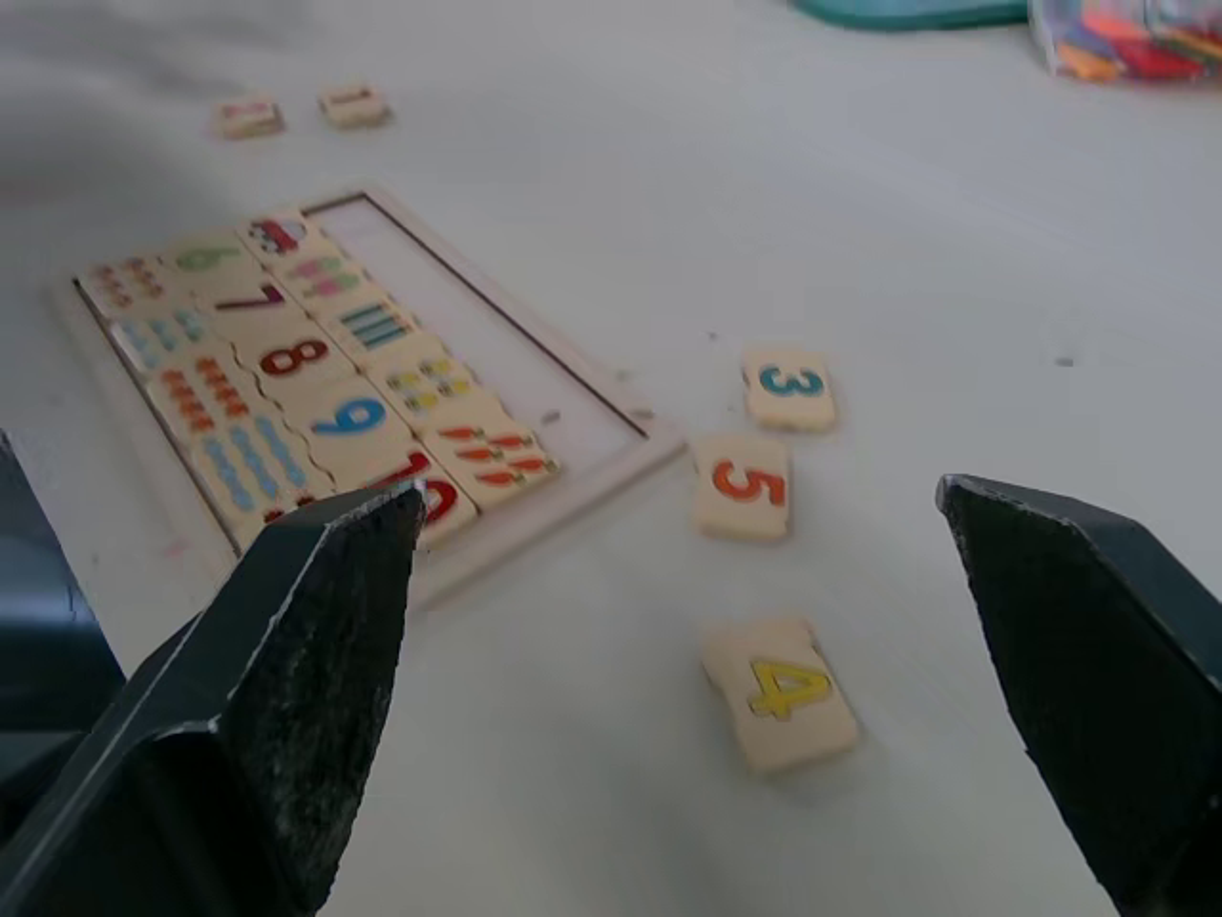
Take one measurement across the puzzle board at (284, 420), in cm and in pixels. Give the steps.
Actual span ≈ 12.9 cm
Edge pixels: (160, 496), (499, 289)
Apparent span = √((499 - 160)² + (496 - 289)²) = 397 px
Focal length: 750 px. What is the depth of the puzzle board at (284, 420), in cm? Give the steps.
Depth = focal length · actual span / apparent span = 750 · 12.9 / 397 = 24.4 cm
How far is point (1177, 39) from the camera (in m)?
0.455
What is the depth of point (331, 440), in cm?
21.2
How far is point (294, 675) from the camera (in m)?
0.064
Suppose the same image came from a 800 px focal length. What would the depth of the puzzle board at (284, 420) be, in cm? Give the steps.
Depth = focal length · actual span / apparent span = 800 · 12.9 / 397 = 26.0 cm
